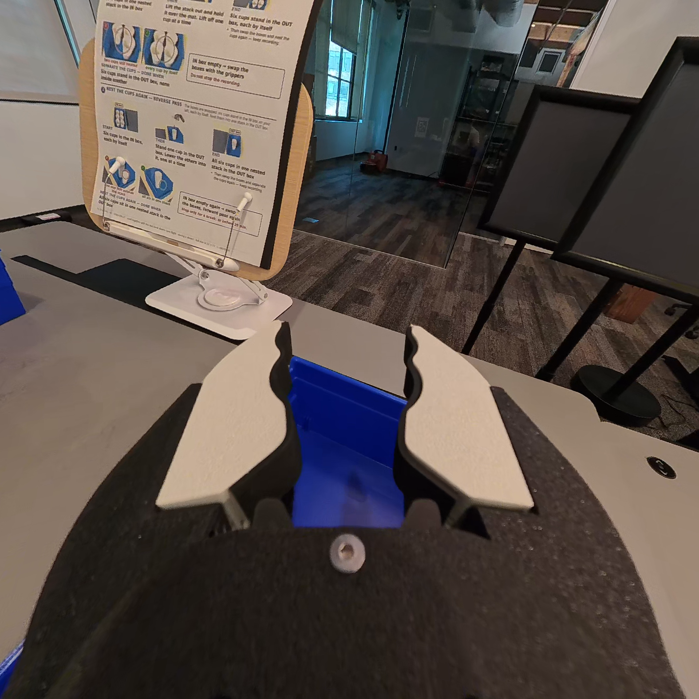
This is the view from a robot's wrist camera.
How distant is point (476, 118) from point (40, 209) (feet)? 19.5 ft
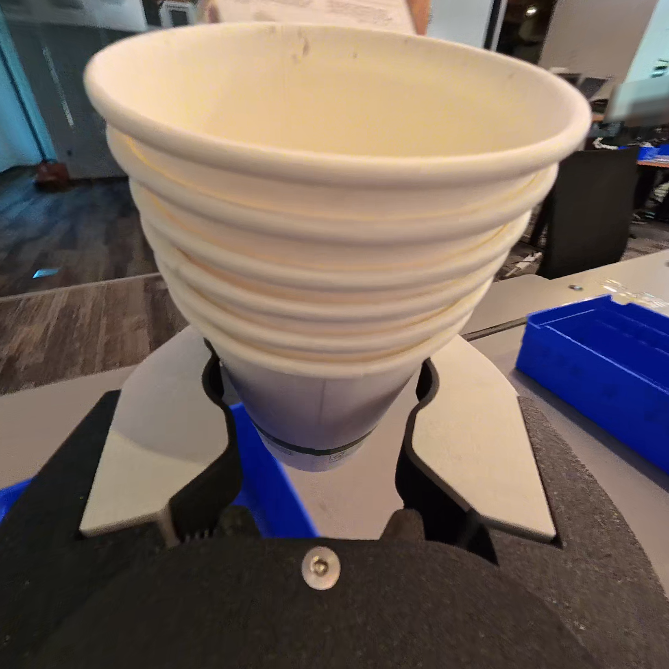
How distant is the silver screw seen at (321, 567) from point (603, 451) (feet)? 1.8 ft
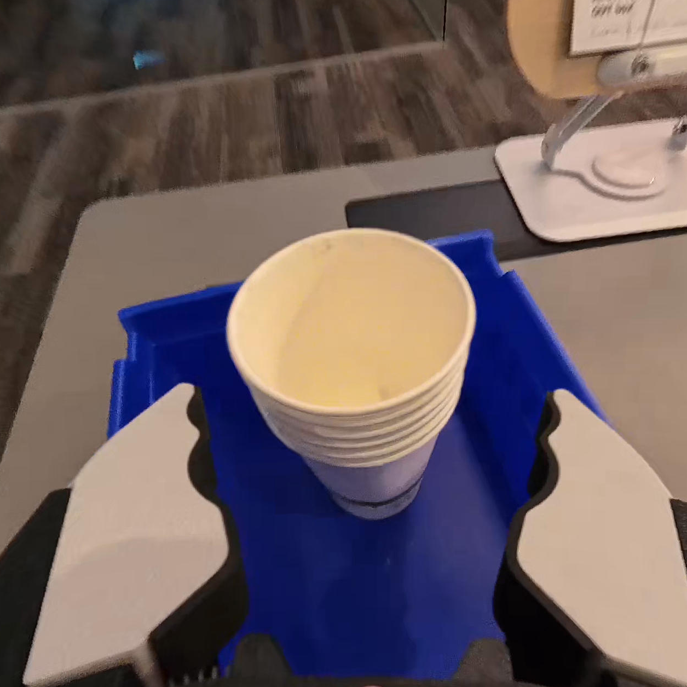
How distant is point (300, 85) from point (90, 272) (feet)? 7.5 ft
